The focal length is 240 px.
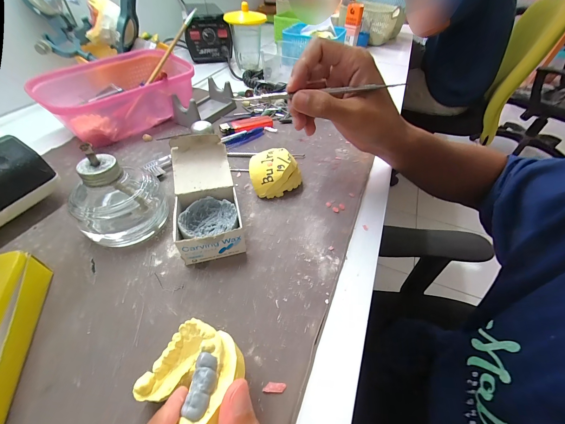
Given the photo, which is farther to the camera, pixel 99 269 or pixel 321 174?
pixel 321 174

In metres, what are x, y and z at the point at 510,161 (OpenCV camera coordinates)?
(0.296, -0.066, 0.315)

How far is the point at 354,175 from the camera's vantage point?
0.30m

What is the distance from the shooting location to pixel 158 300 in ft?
0.63

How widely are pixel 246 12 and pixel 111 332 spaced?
0.57m

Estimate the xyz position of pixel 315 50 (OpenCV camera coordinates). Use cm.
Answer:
(2.7, -13.2, 19.8)

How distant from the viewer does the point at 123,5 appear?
0.36 meters

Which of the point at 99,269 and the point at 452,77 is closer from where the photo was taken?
the point at 99,269

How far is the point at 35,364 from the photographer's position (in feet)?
0.52

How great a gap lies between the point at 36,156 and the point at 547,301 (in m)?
0.49

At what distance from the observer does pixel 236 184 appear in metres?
0.28

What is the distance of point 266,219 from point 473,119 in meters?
1.42

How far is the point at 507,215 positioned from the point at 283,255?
28.1 cm

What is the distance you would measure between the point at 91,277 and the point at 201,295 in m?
0.10

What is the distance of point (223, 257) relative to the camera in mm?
218

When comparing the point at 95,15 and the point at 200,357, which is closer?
the point at 200,357

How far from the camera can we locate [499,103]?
104.9cm

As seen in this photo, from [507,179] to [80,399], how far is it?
456mm

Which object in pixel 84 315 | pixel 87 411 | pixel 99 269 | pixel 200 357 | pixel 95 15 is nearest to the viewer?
pixel 200 357

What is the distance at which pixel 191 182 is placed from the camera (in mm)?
229

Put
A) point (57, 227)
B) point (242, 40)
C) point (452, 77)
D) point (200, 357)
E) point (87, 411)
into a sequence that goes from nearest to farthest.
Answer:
point (200, 357), point (87, 411), point (57, 227), point (242, 40), point (452, 77)

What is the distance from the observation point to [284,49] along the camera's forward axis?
1.723 feet

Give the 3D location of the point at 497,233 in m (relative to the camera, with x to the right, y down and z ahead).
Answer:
(0.268, 0.027, 0.303)
